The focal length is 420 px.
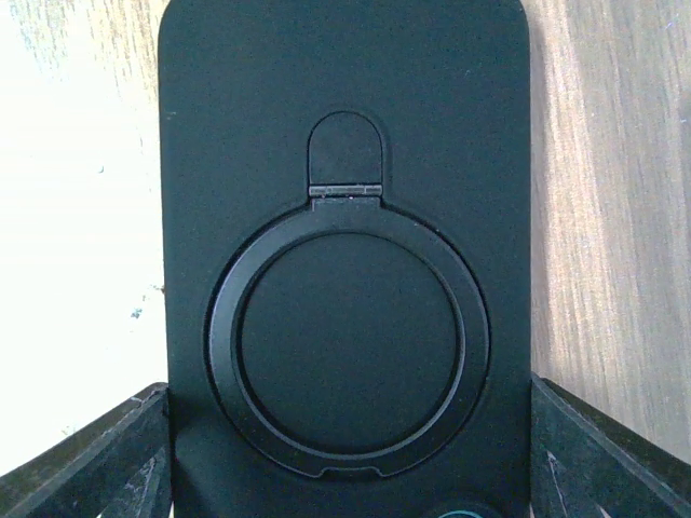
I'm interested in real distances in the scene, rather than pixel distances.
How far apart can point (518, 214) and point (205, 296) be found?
0.216 ft

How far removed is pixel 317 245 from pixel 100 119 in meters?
0.058

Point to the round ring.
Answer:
(348, 346)

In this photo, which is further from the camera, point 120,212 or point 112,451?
point 120,212

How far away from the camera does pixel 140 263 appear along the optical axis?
0.095 m

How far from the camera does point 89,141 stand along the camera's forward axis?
0.094m

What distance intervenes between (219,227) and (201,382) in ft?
0.105

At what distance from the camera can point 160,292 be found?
95mm

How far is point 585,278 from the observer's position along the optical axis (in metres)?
0.095

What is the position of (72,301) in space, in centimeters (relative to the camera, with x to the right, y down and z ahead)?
(-6.3, 0.9, 9.6)

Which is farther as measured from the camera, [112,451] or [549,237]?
[549,237]

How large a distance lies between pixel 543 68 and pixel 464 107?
2.6 cm

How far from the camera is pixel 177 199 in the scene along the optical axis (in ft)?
0.279

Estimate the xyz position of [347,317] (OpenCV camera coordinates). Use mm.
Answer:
(0, 12, 86)

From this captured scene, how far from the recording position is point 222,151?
0.277ft

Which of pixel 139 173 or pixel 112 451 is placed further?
pixel 139 173

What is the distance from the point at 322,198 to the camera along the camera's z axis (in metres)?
0.084

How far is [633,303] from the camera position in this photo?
96 mm
